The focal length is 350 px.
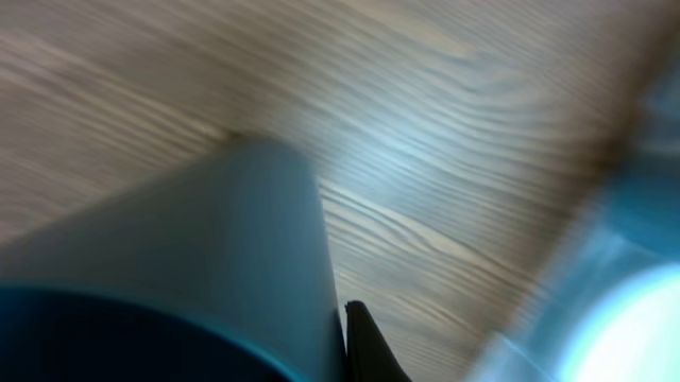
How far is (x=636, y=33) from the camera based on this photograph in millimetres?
242

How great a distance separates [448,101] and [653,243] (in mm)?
169

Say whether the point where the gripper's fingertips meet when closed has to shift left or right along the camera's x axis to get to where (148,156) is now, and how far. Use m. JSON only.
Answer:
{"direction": "left", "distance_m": 0.120}

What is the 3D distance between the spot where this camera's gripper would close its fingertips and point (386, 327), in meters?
0.18

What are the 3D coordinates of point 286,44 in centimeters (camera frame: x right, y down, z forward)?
(-3.4, -9.3, 21.5)

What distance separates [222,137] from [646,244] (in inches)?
11.71

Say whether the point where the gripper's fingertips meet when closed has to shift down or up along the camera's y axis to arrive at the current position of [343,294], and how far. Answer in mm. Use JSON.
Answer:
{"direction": "down", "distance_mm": 39}

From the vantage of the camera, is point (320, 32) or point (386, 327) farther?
point (386, 327)

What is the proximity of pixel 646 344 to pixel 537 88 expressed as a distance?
222 mm

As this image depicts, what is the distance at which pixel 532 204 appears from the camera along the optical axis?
25.4cm

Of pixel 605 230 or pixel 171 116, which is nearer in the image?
pixel 171 116

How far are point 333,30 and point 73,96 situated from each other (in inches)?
6.37

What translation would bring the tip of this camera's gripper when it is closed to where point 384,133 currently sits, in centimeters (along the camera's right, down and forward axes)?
(3.0, -7.3, 13.6)

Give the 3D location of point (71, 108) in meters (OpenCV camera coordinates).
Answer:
(-0.162, -0.050, 0.206)

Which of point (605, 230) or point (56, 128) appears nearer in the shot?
point (56, 128)

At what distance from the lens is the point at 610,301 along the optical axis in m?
0.25

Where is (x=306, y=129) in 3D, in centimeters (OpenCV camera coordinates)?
(-2.3, -4.1, 22.5)

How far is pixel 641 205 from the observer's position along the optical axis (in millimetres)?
235

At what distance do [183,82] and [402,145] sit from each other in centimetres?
14.5

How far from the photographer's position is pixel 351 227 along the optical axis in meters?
0.24

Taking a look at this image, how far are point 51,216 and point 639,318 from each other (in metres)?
0.42

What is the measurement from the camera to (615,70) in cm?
24.4

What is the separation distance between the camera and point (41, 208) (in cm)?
21.2

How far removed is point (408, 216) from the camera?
0.24m

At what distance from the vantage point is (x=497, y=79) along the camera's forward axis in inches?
9.25
